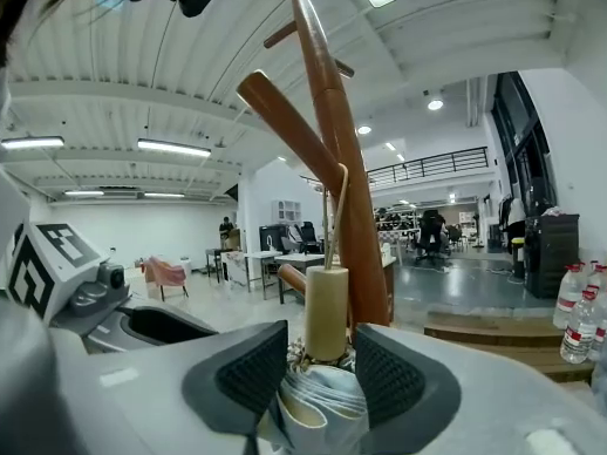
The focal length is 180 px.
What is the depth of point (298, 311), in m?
2.38
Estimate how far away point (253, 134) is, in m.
2.61
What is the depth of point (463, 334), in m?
1.12
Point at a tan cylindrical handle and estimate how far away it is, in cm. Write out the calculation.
Position in the image: (326, 297)
Opposite edges: (306, 313), (346, 315)
Size in pixels = √((346 − 306)² + (315 − 313)²) = 40 px
Real size ≈ 2.6 cm
Depth = focal length × real size / size in pixels = 180 × 2.6 / 40 = 11.7 cm
